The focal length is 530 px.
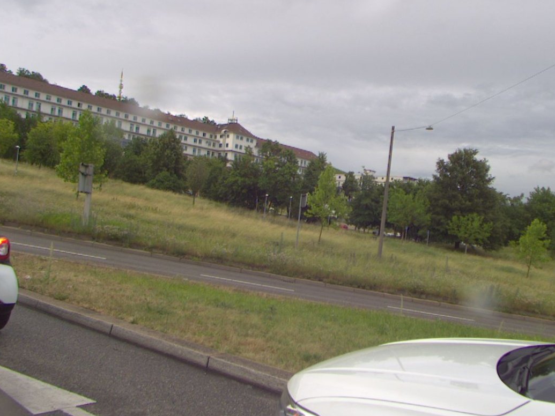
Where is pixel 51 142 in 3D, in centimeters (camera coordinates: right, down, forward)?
(-3171, -879, 7703)

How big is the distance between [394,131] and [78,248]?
97.6 feet

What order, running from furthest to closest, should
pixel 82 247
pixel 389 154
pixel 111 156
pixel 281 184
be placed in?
pixel 281 184 → pixel 111 156 → pixel 389 154 → pixel 82 247

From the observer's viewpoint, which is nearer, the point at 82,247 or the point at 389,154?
the point at 82,247

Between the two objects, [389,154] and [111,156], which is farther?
[111,156]

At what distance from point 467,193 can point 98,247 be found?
62.8m

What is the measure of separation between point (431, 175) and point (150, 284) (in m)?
70.6

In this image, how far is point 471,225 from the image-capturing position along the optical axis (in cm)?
6610

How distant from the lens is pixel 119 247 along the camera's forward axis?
20590mm

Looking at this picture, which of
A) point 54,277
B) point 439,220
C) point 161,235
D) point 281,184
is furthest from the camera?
point 281,184

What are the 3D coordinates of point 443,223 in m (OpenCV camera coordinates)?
(24.00, 2.21, 75.08)

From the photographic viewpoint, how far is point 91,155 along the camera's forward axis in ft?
146

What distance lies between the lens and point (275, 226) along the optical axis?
56.6 m

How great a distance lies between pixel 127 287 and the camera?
10.6 meters

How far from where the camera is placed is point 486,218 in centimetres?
7232

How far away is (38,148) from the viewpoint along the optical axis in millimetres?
75519

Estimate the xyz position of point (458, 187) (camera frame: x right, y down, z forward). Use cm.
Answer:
(2647, -293, 7601)

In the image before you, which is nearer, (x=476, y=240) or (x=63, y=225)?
(x=63, y=225)

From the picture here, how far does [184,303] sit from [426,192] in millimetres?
73013

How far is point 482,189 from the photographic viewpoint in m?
75.2

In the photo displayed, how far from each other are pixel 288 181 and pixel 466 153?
26141mm

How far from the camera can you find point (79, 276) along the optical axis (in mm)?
10738

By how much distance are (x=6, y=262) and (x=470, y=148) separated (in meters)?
77.4
